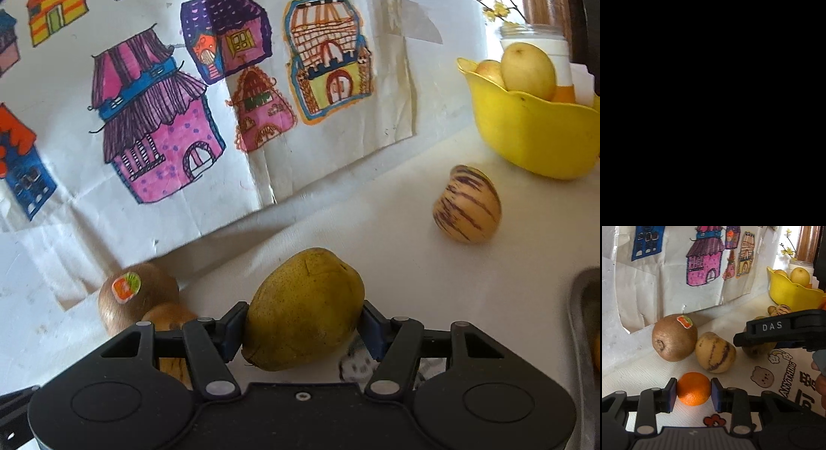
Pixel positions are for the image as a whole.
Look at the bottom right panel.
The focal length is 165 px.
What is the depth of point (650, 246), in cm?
13.9
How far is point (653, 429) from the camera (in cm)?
6.1
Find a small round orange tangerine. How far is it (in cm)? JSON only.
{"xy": [693, 388], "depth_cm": 13.2}
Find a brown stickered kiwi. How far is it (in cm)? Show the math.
Pixel: (674, 338)
Opposite edges: (654, 349), (695, 325)
Apparent span = sqrt((695 - 654)^2 + (349 - 325)^2) = 48 px
Actual span: about 5.6 cm
Distance from the camera = focal length * actual span / apparent span = 165 * 5.6 / 48 = 19.2 cm
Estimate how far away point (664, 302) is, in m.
0.195
